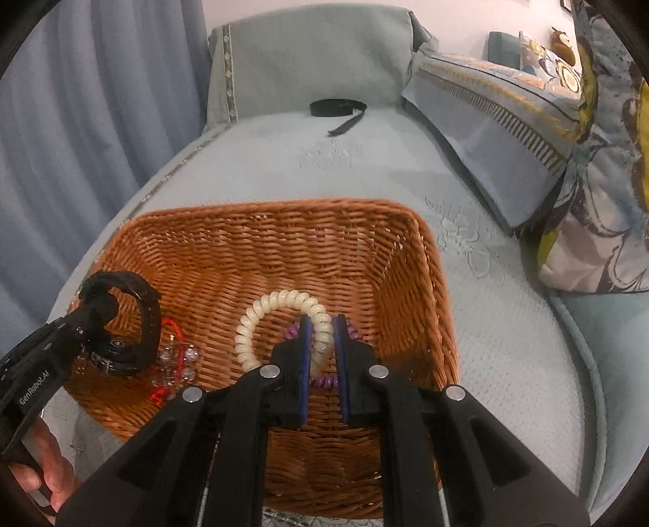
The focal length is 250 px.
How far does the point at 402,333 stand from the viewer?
14.2 centimetres

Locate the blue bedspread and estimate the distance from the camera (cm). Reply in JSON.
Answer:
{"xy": [507, 345], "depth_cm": 16.4}

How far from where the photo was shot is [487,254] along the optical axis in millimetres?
237

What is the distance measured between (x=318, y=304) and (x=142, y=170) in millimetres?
748

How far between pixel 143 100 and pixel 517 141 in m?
0.878

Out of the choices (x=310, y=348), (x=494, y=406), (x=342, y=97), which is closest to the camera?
(x=310, y=348)

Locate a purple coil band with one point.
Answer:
(325, 381)

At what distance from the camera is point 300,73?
69.2cm

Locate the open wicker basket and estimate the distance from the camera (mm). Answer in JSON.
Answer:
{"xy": [406, 260], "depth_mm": 160}

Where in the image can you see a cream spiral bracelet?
(260, 320)

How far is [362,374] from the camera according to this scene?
7.9 cm

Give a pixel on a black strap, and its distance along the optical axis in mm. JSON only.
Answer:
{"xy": [339, 110], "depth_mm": 671}

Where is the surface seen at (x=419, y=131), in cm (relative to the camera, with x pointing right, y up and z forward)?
(24.7, 33.6, 54.0)

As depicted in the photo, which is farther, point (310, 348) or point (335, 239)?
point (335, 239)

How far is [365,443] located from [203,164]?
56.0 centimetres

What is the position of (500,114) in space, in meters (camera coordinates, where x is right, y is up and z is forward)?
(0.278, 0.233, 0.264)

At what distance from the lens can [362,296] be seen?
19.1 cm

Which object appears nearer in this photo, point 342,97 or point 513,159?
point 513,159

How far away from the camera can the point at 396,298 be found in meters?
0.163

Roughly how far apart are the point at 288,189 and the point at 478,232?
0.858 ft

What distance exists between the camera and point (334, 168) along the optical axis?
14.77 inches

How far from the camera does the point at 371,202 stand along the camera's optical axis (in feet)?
0.589
